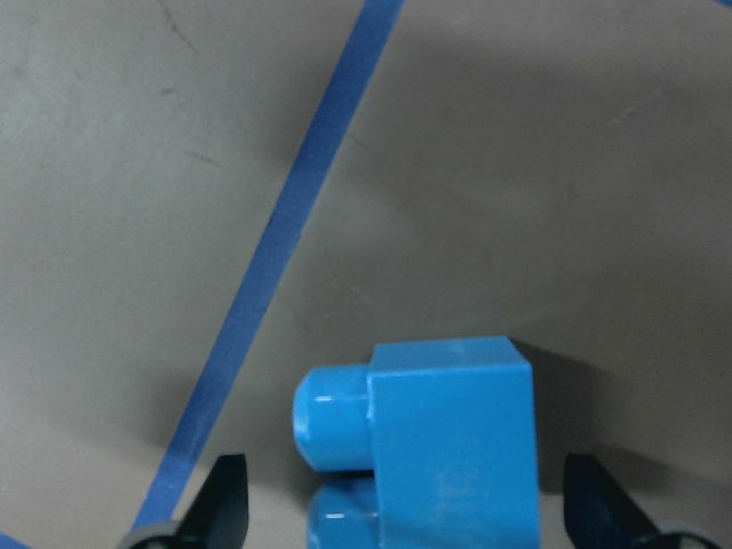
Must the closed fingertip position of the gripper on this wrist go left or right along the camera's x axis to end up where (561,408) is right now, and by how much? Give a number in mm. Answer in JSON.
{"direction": "right", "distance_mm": 42}

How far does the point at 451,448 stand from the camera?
12.3 cm

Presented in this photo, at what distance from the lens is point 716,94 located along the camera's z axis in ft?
0.460

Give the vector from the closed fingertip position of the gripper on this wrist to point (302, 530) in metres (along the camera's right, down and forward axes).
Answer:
(-0.033, 0.019, 0.000)

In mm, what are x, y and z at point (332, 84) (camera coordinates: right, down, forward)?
(-10, -53, 147)

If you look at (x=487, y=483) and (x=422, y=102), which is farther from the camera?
(x=422, y=102)

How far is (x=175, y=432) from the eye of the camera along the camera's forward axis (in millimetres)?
161

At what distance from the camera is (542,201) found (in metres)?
0.146

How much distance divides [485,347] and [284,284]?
0.194ft

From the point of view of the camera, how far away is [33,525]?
0.167m

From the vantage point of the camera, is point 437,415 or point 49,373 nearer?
point 437,415

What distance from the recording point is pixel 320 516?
137 mm

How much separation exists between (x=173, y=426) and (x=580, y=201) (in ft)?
0.443

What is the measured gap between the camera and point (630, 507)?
0.384ft

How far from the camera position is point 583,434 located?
152mm

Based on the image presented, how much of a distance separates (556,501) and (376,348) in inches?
2.73

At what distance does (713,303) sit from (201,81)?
15.5cm

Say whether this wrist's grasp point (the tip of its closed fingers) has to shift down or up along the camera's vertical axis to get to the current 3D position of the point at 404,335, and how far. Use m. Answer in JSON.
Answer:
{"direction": "up", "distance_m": 0.040}

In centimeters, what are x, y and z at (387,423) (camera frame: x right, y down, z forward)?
(0.4, 3.4, 12.4)

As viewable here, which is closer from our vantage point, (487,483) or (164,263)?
(487,483)

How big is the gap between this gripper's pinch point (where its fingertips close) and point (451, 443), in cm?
4.2

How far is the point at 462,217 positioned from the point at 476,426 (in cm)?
5.7

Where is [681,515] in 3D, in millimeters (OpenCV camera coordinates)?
(90, 69, 152)

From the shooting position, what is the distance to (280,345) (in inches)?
6.12

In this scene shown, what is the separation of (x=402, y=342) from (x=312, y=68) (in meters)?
0.081
